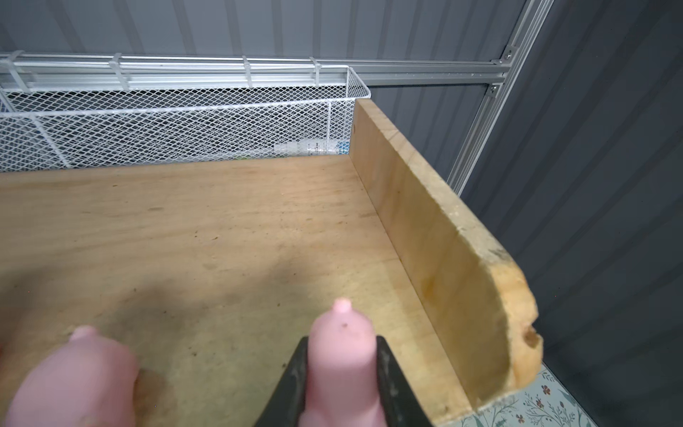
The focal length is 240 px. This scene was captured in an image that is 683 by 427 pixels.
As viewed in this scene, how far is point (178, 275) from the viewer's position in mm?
132

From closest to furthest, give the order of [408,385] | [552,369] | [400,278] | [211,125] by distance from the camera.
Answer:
[408,385]
[400,278]
[211,125]
[552,369]

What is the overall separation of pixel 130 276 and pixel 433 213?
163mm

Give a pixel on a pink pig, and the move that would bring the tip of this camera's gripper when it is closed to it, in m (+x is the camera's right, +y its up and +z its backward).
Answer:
(342, 365), offset (0.001, 0.006, 0.019)

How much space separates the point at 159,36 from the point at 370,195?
0.322 metres

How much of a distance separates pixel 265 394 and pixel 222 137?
0.803 ft

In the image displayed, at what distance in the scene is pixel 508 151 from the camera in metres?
0.558

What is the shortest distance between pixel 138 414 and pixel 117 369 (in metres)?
0.022

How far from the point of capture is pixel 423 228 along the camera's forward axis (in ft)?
0.415

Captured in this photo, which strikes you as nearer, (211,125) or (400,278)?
(400,278)

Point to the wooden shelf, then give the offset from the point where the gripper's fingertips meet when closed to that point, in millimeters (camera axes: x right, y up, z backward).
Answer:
(221, 221), offset (-81, 46, -69)

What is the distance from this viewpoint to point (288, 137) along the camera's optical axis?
294mm

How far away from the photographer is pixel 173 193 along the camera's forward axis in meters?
0.178

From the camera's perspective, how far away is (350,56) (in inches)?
15.32

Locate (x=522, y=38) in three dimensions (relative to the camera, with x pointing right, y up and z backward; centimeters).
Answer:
(35.4, 31.9, -46.8)

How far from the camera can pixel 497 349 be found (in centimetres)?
8.8

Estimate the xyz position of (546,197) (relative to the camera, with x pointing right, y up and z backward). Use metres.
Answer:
(0.430, 0.031, -0.503)

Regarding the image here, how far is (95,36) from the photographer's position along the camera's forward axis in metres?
0.271
